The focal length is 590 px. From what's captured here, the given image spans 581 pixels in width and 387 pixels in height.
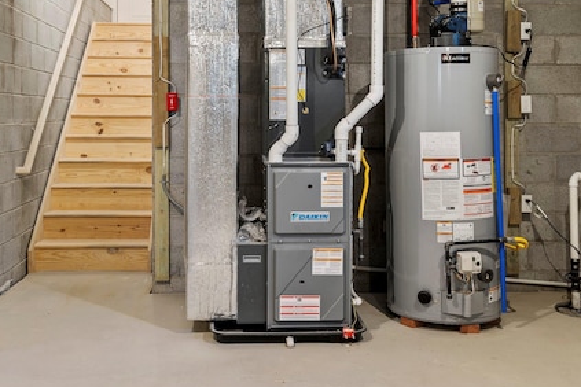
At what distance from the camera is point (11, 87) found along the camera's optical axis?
352 cm

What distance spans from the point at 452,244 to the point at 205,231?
118 cm

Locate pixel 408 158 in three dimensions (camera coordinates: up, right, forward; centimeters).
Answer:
(17, 58, 295)

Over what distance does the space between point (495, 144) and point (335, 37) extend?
939 millimetres

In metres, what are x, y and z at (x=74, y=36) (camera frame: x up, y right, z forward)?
(1.33, -1.83, 4.90)

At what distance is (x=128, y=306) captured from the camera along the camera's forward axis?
3222 mm

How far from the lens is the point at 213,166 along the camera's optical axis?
2.76 m

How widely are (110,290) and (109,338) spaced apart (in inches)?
31.0

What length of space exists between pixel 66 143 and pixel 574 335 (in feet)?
12.0

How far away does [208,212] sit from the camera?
109 inches

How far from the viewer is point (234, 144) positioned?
277cm

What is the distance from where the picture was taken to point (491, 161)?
294 cm

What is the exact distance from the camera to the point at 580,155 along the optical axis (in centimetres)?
358

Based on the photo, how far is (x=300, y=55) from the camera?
2858mm

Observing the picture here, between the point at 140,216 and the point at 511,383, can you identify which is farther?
the point at 140,216

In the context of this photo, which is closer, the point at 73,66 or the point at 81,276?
the point at 81,276

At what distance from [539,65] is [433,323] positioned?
168 cm

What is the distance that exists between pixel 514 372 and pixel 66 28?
4.09 metres

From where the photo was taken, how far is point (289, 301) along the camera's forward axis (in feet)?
9.00

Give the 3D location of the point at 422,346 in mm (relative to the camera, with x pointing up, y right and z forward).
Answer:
(-690, 593, 2740)

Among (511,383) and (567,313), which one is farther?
(567,313)

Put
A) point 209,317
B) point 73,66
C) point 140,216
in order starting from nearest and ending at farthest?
point 209,317 → point 140,216 → point 73,66

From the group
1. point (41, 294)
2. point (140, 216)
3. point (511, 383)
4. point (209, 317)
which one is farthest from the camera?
point (140, 216)
